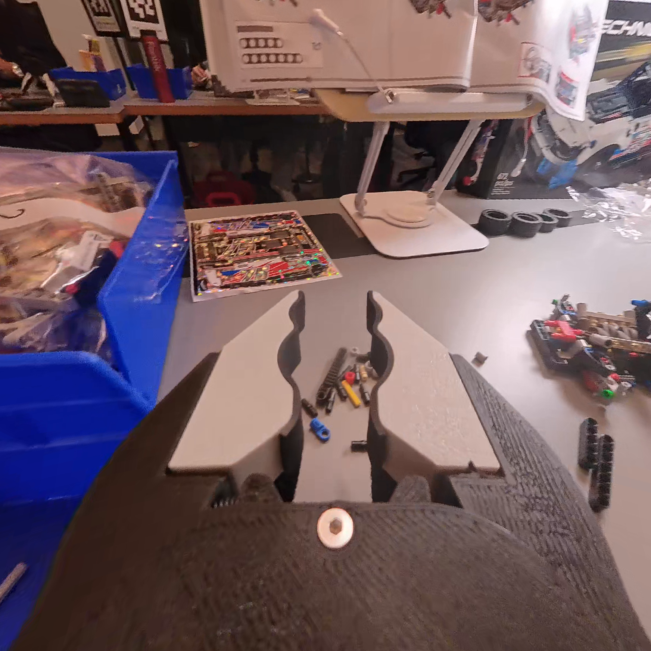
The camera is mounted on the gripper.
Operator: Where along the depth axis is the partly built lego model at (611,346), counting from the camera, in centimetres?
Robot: 23 cm
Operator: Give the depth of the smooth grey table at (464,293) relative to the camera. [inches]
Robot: 13 in
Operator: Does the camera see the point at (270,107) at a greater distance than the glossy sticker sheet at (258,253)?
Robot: yes
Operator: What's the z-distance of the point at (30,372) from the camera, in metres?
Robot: 0.12 m
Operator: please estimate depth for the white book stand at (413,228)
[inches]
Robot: 17 in
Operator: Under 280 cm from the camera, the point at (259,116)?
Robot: yes
